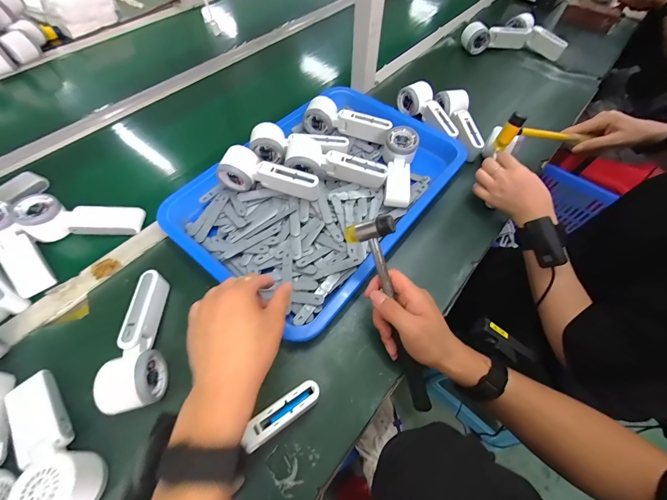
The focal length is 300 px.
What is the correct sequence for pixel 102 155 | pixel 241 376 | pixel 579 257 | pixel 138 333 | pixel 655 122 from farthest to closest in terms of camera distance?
pixel 102 155
pixel 655 122
pixel 579 257
pixel 138 333
pixel 241 376

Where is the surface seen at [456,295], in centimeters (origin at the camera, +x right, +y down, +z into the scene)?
(18.1, 6.6, 43.2)

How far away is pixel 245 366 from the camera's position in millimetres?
251

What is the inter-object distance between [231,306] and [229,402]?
3.20 inches

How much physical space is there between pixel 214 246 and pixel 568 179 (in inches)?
48.01

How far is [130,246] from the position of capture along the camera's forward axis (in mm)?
470

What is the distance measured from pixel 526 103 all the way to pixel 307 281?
812 mm

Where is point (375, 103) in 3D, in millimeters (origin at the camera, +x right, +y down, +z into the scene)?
(87, -303, 613)

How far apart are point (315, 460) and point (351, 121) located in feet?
1.757

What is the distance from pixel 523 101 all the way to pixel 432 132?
1.470ft

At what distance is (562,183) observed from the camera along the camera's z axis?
1097 mm

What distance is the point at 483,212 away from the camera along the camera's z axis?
0.508 m

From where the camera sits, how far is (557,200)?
3.876ft

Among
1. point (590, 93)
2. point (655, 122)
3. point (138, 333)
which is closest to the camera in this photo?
point (138, 333)

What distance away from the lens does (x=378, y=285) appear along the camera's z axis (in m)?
0.370

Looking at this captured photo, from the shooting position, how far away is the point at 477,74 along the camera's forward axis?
0.876m

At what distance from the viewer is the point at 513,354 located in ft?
1.189

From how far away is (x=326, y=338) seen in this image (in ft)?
1.327

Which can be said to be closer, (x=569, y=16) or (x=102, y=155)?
(x=102, y=155)

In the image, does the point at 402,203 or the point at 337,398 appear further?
the point at 402,203

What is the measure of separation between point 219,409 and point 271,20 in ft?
4.538

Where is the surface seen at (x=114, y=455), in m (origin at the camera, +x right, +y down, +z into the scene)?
(-0.255, 0.240, 0.345)

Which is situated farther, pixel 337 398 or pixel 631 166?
pixel 631 166
